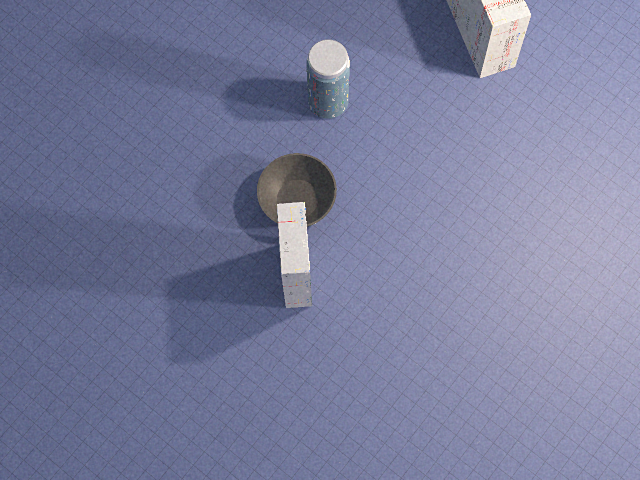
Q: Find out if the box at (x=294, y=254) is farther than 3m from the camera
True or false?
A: False
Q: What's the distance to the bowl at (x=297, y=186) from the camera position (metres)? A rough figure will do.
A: Roughly 1.9m from the viewpoint.
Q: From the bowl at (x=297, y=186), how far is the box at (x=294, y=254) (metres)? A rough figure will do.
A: roughly 0.2m
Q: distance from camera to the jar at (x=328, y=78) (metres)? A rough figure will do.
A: 1.8m from the camera.
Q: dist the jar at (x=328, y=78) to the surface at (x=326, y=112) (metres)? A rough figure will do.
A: approx 0.1m
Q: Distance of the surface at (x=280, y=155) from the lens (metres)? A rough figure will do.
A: The camera is 1.9m from the surface at (x=280, y=155).
